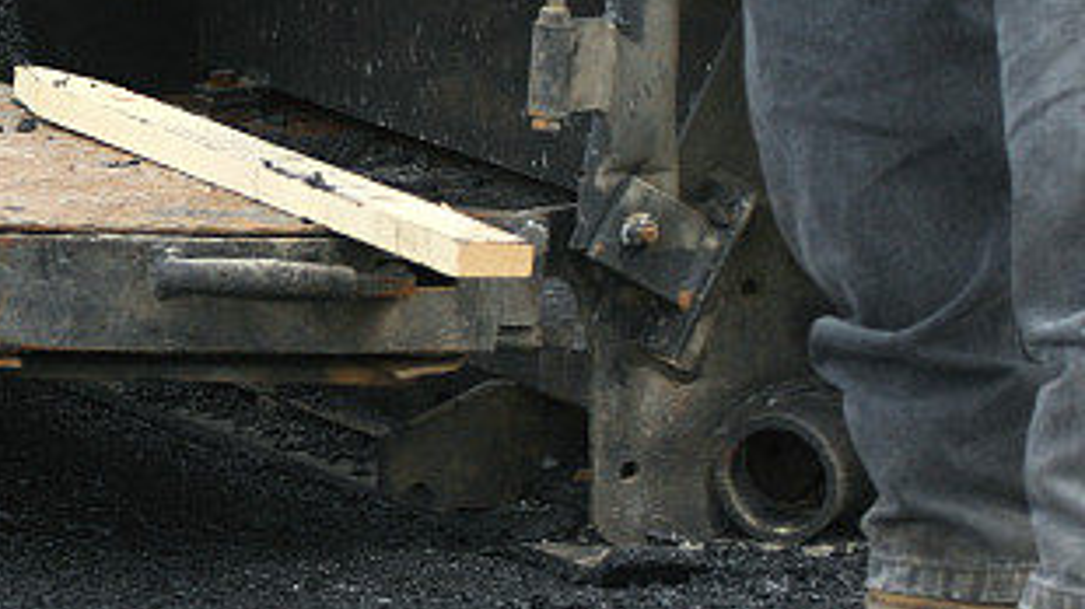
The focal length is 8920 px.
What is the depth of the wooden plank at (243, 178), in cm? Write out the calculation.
Edges: (13, 79), (534, 276)
Actual size: about 38.1 cm
Size in the image = sqrt((534 - 13)^2 + (276 - 79)^2) = 557 px
Depth = focal length * actual size / size in the image = 8920 * 38.1 / 557 = 610.1 cm
